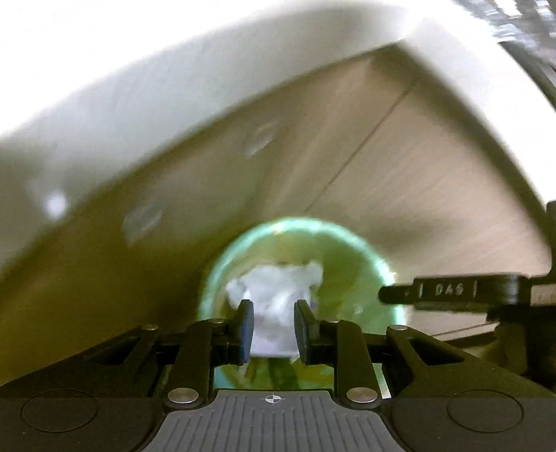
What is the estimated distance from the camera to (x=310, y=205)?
1.680ft

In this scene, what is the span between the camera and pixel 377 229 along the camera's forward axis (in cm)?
44.4

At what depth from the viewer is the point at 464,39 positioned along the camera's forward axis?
195 mm

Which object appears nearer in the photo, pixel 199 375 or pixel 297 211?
pixel 199 375

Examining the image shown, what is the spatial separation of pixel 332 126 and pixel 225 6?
0.919ft

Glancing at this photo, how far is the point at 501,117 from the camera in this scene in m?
0.212

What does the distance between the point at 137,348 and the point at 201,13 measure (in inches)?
4.51

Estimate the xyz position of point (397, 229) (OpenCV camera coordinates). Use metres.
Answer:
(0.173, 0.004, 0.416)

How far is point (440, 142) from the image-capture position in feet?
0.957

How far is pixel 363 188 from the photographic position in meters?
0.416

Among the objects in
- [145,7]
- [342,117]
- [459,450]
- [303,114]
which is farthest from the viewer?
[342,117]

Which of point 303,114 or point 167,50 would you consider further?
point 303,114

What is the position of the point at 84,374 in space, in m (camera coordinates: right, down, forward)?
(-0.049, 0.037, 0.058)

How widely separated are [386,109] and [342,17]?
0.201 metres

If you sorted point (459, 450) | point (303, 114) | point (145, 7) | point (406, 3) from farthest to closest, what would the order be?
point (303, 114)
point (406, 3)
point (145, 7)
point (459, 450)

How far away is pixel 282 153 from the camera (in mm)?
298

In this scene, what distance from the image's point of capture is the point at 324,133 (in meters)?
0.358

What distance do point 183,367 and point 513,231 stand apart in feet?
1.219

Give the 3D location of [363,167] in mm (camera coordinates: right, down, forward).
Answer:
(114, -78, 392)

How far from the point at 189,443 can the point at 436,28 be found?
12.45 inches

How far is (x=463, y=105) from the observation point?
238 millimetres

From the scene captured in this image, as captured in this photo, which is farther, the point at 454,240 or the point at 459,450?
the point at 454,240

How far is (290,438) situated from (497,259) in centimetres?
39.0
